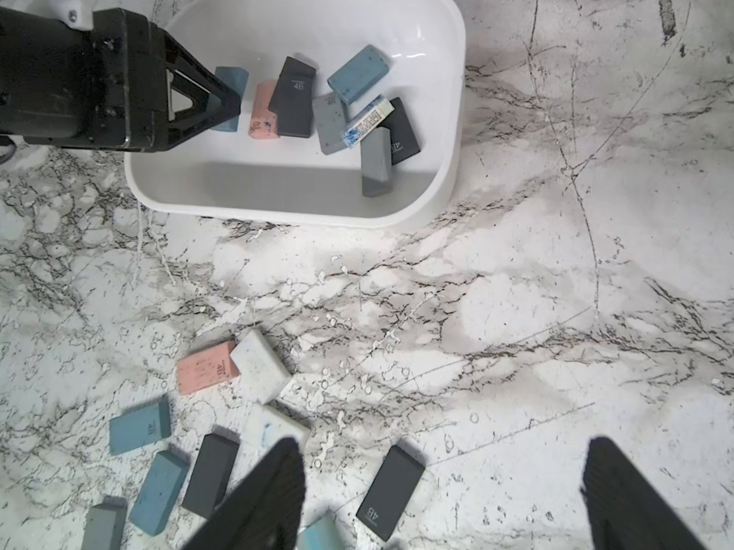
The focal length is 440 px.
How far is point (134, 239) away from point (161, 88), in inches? 8.2 in.
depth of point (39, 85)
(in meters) 0.218 m.
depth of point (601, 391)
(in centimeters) 26.3 cm.
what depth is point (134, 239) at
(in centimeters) 42.6 cm.
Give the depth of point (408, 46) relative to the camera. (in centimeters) 33.5 cm.
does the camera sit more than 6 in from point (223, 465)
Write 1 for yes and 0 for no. 1
